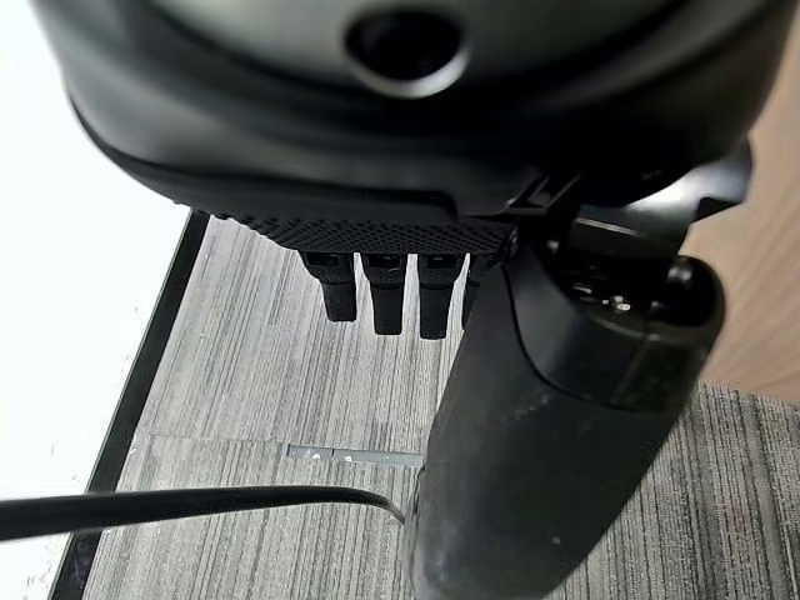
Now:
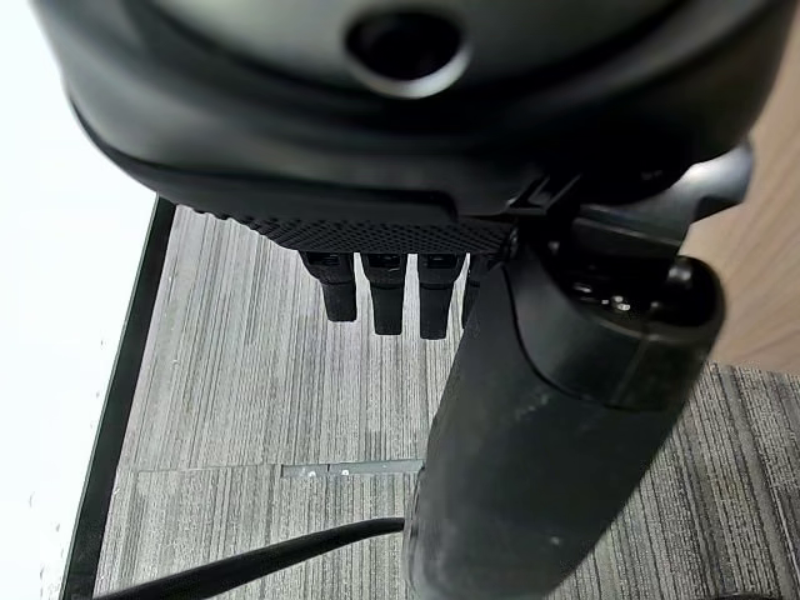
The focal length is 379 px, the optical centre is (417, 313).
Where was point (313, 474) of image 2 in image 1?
[317, 456]
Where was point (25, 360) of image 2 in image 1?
[65, 316]
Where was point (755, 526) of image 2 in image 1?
[759, 563]
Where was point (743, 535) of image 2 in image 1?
[745, 571]
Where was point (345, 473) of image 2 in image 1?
[348, 459]
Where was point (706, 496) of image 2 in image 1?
[711, 526]
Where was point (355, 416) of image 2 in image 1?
[364, 405]
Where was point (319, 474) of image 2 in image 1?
[323, 457]
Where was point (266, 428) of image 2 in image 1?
[279, 407]
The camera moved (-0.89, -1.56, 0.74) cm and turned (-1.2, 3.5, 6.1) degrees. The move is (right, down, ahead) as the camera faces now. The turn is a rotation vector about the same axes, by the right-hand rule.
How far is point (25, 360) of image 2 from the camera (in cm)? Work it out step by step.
Same point in image 1: (65, 316)
Lens distortion: small
Corrected for the turn = (65, 316) rotated by (1.2, -3.5, -6.1) degrees = (22, 349)
Shift in y = 349 - 360 = -11 px
Pixels from centre = 349 - 313 = 36 px
Depth = (focal length × move down - pixels from centre × move ahead) / shift = (379 × (-1.56) - 36 × 0.74) / (-11) = (-591.24 - 26.64) / (-11) = -617.88 / (-11) = 56.2 cm
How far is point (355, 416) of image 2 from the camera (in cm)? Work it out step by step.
Same point in image 1: (364, 405)
Lens distortion: small
Corrected for the turn = (364, 405) rotated by (1.2, -3.5, -6.1) degrees = (350, 404)
Shift in y = 404 - 416 = -12 px
Pixels from centre = 404 - 313 = 91 px
Depth = (focal length × move down - pixels from centre × move ahead) / shift = (379 × (-1.56) - 91 × 0.74) / (-12) = (-591.24 - 67.34) / (-12) = -658.58 / (-12) = 54.9 cm
